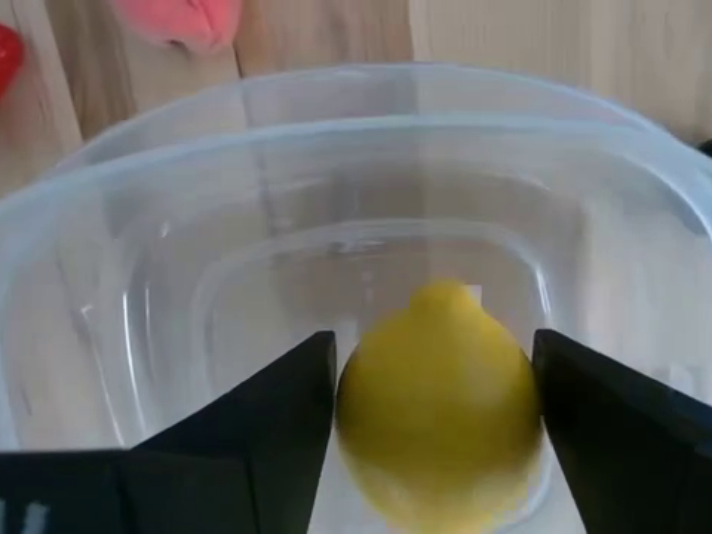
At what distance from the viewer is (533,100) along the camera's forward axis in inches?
4.63

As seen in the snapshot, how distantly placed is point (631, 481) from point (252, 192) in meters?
0.10

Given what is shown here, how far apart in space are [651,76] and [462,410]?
0.10 m

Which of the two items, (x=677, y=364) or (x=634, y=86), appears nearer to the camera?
(x=634, y=86)

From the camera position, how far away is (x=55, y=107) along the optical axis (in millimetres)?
128

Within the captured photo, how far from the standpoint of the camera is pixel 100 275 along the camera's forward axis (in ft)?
0.46

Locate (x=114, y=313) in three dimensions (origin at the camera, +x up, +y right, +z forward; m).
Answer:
(-0.014, -0.070, 0.144)

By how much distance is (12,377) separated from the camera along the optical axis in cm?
15.1

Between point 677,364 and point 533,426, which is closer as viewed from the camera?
point 533,426

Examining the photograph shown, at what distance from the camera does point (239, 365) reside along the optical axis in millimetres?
146

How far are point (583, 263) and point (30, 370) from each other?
16.6 cm

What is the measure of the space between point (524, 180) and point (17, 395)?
163mm

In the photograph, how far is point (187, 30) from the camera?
104 millimetres

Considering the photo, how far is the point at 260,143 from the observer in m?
0.12

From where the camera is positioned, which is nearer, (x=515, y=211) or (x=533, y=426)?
(x=533, y=426)

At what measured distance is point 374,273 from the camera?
0.13 metres

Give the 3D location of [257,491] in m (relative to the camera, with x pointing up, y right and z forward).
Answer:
(-0.029, -0.013, 0.063)

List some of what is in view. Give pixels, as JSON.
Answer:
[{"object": "small clear plastic tupperware", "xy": [88, 282]}]
